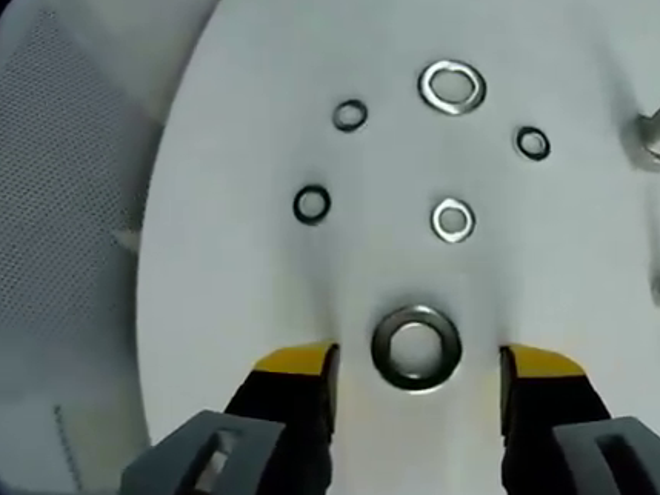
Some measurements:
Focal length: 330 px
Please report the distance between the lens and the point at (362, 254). ~13.5 cm
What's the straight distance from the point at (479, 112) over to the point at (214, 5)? ~24.1 cm
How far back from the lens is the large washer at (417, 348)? ~12.2 cm
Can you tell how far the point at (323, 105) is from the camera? ~15.5 cm
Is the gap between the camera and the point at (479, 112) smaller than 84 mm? nope
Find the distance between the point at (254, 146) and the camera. ~16.0 cm
